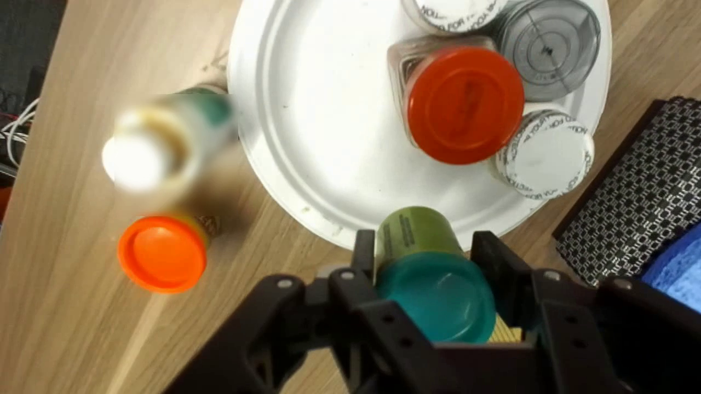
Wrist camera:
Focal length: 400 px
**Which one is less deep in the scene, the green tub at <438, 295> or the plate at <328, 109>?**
The green tub.

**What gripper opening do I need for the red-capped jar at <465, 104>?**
Roughly 0.043 meters.

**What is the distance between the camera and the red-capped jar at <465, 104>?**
Roughly 0.147 meters.

